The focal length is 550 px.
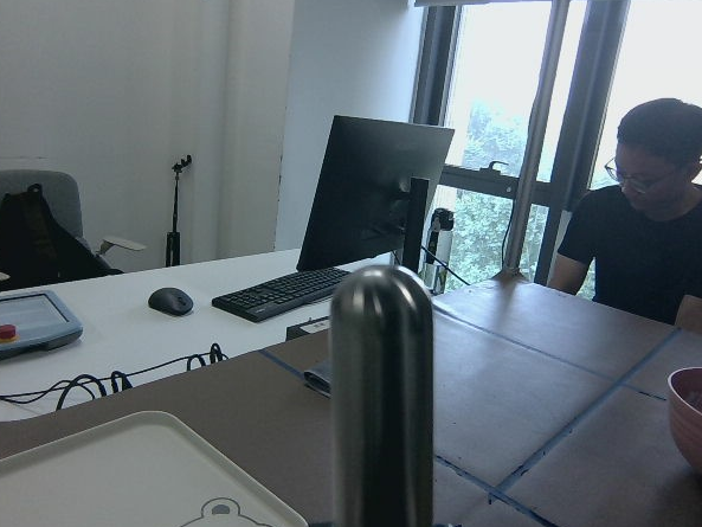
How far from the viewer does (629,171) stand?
4.425 feet

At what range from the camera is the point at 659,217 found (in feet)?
4.755

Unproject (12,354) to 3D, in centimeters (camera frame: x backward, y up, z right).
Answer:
(-91.6, -15.4, -57.0)

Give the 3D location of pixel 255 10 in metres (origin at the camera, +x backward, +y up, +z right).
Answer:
(-2.461, 1.138, -0.431)

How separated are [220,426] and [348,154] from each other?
0.625 m

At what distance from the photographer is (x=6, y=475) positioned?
50.7 cm

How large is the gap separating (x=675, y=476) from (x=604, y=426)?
104 millimetres

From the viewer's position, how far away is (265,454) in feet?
1.933

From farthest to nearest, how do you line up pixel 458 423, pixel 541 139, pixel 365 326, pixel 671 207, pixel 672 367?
pixel 671 207 → pixel 541 139 → pixel 672 367 → pixel 458 423 → pixel 365 326

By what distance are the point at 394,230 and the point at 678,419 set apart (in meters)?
0.808

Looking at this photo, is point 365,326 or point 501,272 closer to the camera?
point 365,326

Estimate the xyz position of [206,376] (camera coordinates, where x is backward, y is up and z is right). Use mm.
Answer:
(-734, -150, -193)

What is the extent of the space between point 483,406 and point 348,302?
68.8 cm

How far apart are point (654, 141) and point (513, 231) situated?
1.230 feet

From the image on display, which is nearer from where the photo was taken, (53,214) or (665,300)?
(665,300)

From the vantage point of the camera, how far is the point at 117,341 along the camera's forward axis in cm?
102.2

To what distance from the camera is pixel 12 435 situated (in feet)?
1.847

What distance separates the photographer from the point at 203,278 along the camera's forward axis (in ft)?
4.702

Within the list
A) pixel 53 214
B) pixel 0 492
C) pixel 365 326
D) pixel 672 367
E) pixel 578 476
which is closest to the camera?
pixel 365 326

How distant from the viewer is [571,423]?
2.386 feet

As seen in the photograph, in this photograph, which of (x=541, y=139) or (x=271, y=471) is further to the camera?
(x=541, y=139)

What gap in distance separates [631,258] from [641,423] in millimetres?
878

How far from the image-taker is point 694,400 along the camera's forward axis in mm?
701
